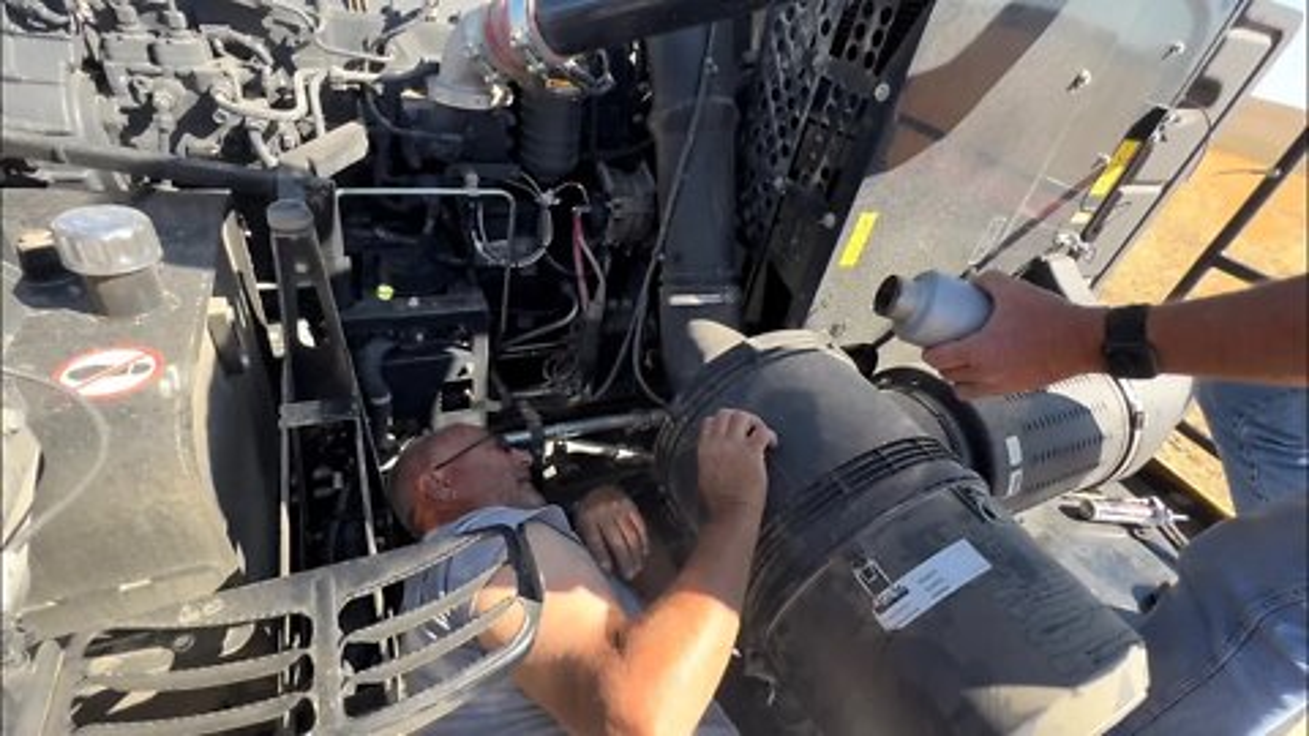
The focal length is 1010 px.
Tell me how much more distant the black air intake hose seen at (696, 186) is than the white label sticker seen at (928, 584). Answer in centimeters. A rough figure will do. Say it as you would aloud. Forty-eight centimetres.
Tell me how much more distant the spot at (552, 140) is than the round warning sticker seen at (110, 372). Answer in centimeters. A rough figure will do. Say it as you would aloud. Sixty-eight centimetres.
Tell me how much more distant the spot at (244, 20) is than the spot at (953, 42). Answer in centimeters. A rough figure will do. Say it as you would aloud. Twenty-five centimetres.
